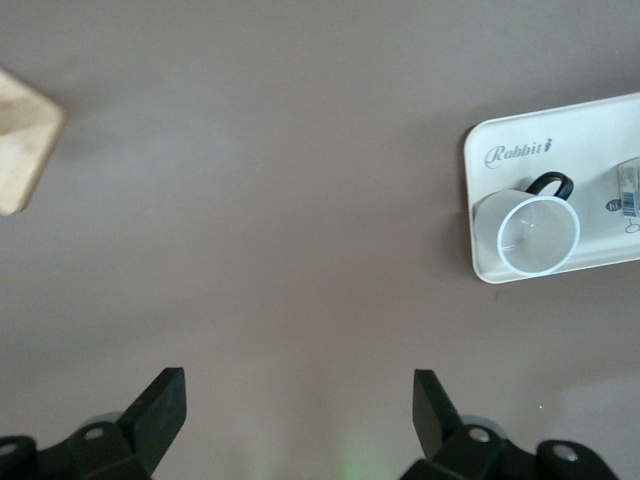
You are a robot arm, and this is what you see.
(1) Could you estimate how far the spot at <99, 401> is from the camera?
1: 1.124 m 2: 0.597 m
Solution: 2
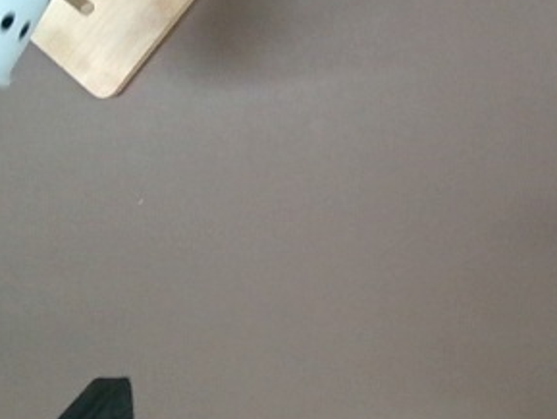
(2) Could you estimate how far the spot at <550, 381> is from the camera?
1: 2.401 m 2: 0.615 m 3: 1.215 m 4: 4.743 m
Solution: 2
